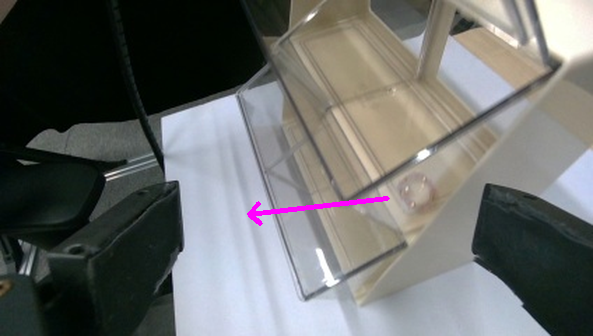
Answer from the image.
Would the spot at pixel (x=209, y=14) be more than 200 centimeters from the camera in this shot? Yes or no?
no
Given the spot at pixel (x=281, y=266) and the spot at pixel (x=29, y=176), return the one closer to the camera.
spot at pixel (x=281, y=266)
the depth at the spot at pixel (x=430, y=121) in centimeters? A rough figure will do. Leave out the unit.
24
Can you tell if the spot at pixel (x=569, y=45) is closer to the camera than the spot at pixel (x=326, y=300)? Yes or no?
yes
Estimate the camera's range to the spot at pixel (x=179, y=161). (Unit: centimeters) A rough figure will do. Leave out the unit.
43
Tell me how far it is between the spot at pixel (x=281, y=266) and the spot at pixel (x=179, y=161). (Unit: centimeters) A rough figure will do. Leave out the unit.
22
